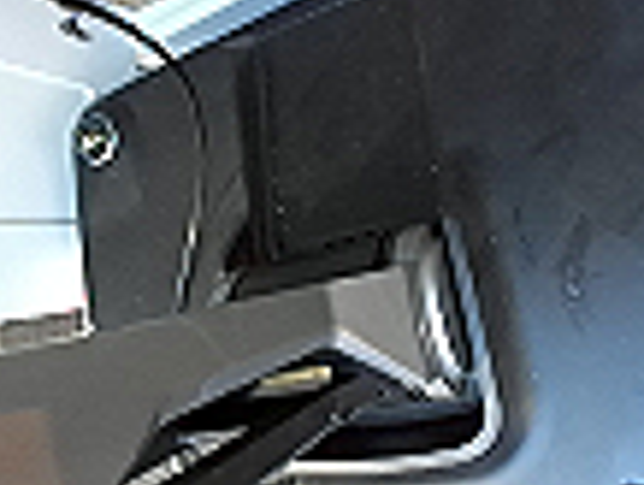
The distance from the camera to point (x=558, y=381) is 36.8 cm.
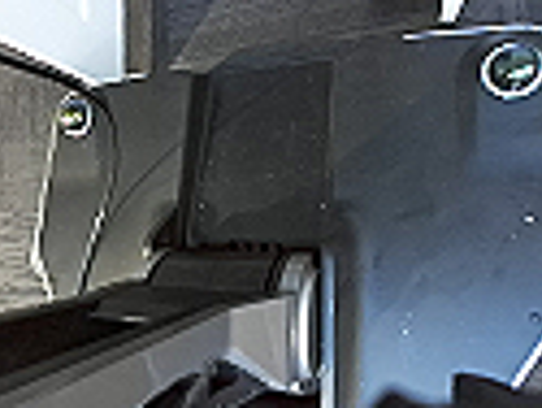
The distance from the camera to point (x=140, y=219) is 50.0 cm.
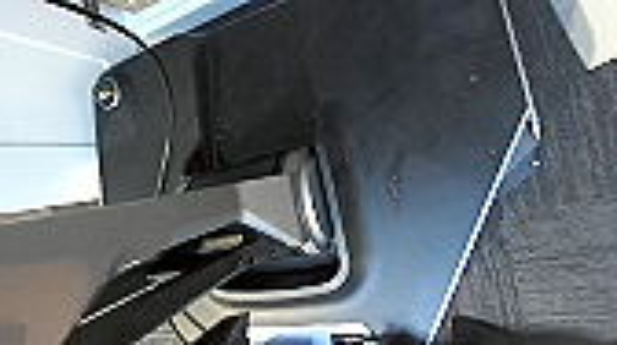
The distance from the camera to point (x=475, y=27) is 37.5 cm.
